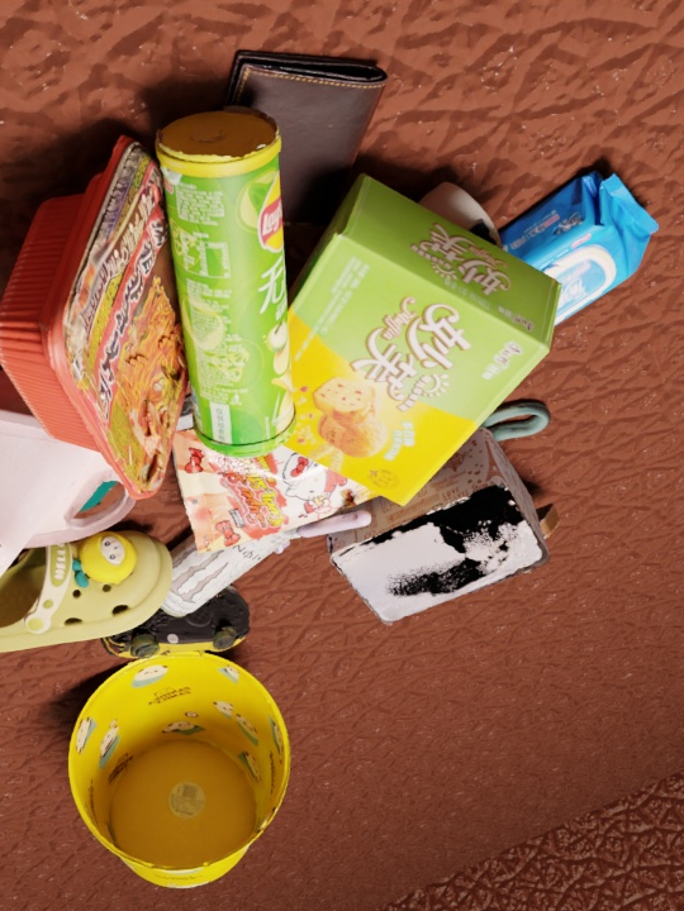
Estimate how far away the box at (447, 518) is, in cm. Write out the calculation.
Endpoints: (359, 597), (525, 487)
True size ≈ 19.1 cm
Apparent size = √((525 − 359)² + (597 − 487)²) = 199 px
Focal length ≈ 1160 px
Depth = focal length × true size / apparent size = 1160 × 19.1 / 199 = 111.3 cm
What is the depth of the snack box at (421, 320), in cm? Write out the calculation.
Endpoints: (465, 228), (329, 468)
True size ≈ 19.3 cm
Apparent size = √((465 − 329)² + (468 − 228)²) = 276 px
Depth = focal length × true size / apparent size = 1160 × 19.3 / 276 = 81.1 cm
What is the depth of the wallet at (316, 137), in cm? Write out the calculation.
Endpoints: (306, 54), (306, 222)
True size ≈ 10.5 cm
Apparent size = 222 − 54 = 168 px
Depth = focal length × true size / apparent size = 1160 × 10.5 / 168 = 72.5 cm
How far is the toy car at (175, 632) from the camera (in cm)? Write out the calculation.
Endpoints: (109, 653), (249, 608)
True size ≈ 14.4 cm
Apparent size = √((249 − 109)² + (653 − 608)²) = 147 px
Depth = focal length × true size / apparent size = 1160 × 14.4 / 147 = 113.6 cm
